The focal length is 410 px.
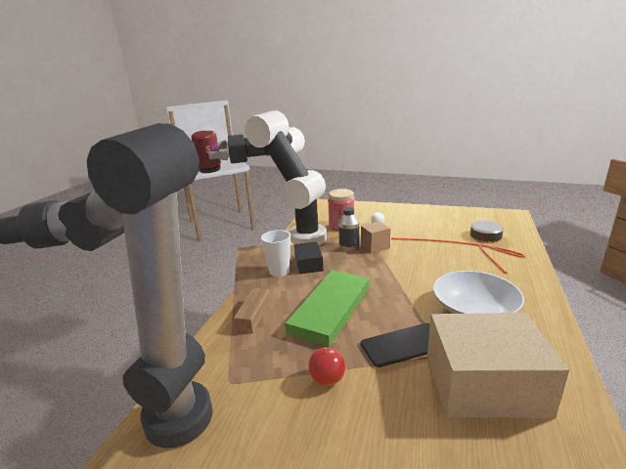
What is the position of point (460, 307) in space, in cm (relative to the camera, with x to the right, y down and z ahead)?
(31.3, 15.6, 87.6)

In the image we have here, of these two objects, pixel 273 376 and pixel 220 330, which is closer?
pixel 273 376

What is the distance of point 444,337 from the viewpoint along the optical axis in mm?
653

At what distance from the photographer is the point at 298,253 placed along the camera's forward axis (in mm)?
1053

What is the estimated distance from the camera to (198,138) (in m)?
1.211

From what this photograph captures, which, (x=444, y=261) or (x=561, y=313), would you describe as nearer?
(x=561, y=313)

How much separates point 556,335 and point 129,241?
0.771 meters

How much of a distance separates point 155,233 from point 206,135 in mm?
826

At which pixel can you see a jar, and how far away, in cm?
(337, 205), 122.6 cm

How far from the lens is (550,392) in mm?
599

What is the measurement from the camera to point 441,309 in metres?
0.879

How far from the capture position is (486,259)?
106.3cm

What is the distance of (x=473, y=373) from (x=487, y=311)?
0.997 feet

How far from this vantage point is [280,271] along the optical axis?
40.39 inches

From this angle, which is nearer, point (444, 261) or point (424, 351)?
point (424, 351)

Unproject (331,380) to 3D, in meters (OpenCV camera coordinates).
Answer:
(0.029, 0.241, 0.671)

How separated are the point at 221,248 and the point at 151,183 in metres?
2.274

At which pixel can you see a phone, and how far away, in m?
(397, 345), 0.770 m

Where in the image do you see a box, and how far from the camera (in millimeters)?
(494, 366), 591 millimeters

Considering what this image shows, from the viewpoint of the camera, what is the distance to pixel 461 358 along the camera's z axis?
2.002 feet

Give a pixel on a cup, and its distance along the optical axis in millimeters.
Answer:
(277,251), 995 millimeters
